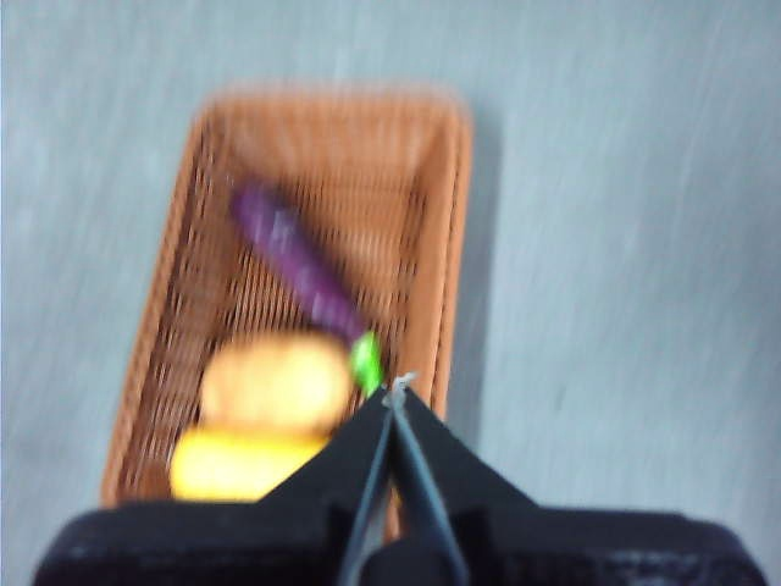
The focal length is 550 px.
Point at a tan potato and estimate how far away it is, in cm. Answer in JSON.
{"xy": [277, 381], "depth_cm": 31.2}
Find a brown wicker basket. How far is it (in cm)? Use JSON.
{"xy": [370, 165], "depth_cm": 40.5}
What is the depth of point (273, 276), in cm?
39.3
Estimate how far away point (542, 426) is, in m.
0.35
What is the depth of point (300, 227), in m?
0.36
